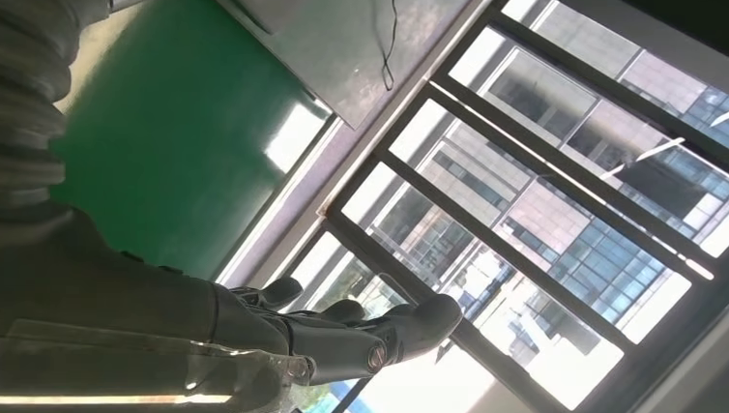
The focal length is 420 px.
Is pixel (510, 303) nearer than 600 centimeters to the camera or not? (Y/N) Y
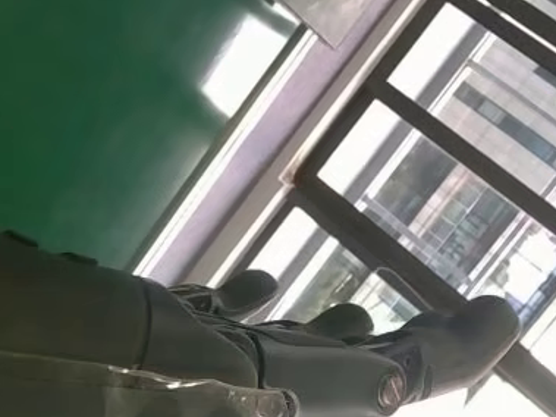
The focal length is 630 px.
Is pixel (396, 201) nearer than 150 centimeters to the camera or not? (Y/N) N
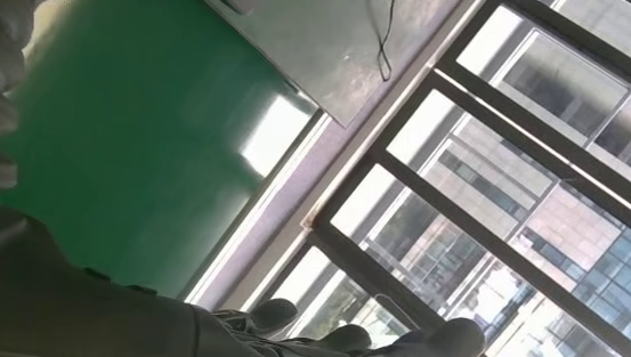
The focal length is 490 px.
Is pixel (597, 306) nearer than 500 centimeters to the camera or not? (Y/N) Y
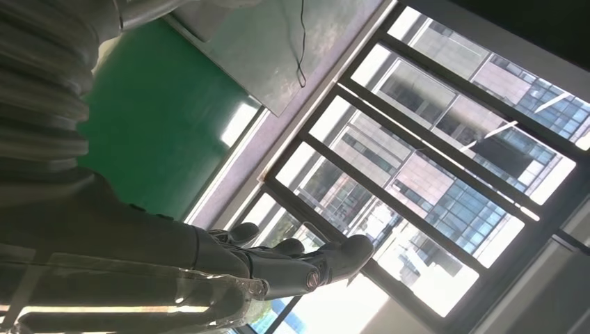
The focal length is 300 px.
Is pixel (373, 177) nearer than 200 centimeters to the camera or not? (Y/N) N
